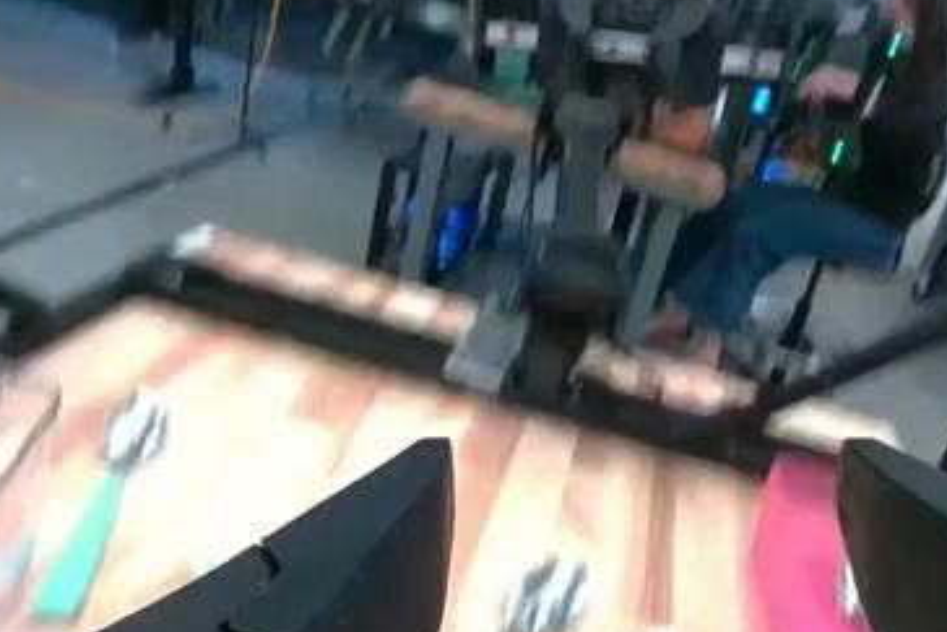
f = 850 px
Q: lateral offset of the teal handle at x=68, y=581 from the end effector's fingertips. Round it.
I need to move sideways to line up with the teal handle at x=68, y=581, and the move is 27 cm to the left.
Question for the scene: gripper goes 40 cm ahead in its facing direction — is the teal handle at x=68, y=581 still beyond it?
no
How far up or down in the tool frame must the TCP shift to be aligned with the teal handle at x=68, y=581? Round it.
The up/down offset of the teal handle at x=68, y=581 from the tool axis, in the gripper frame, is 21 cm down.
